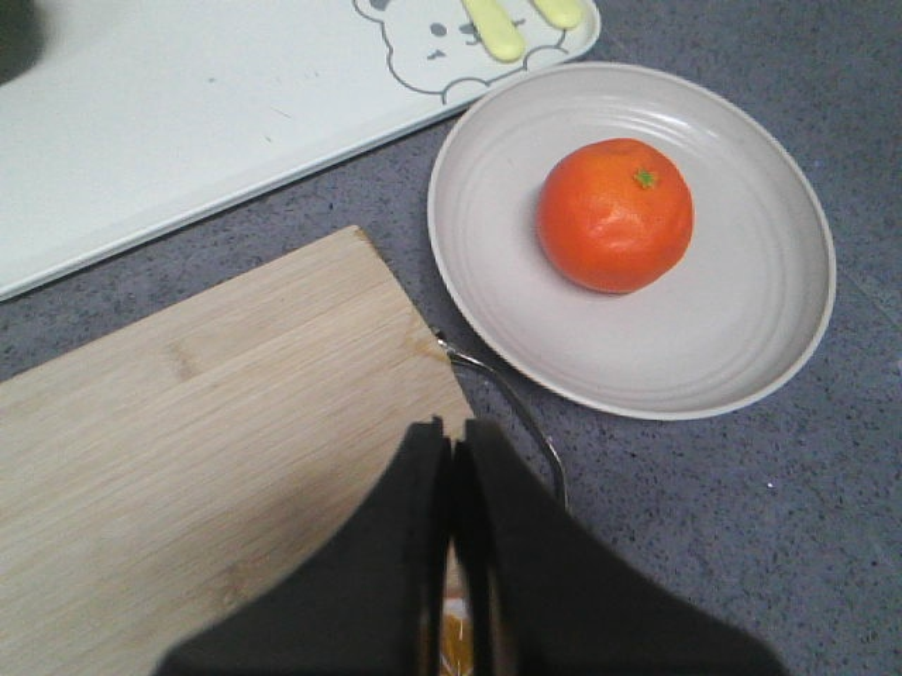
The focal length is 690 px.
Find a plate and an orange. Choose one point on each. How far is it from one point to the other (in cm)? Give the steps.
Plate: at (699, 344), depth ≈ 33.7 cm
Orange: at (615, 200), depth ≈ 30.2 cm
Gap across the image ≈ 8.1 cm
Depth gap = 33.7 - 30.2 = 3.5 cm
Distance = √(gap across the image² + depth gap²) = √(8.1² + 3.5²) = 8.8 cm
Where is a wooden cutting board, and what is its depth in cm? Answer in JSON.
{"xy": [186, 454], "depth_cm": 27.1}
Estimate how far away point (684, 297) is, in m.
0.35
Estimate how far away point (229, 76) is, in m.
0.37
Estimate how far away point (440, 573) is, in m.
0.09
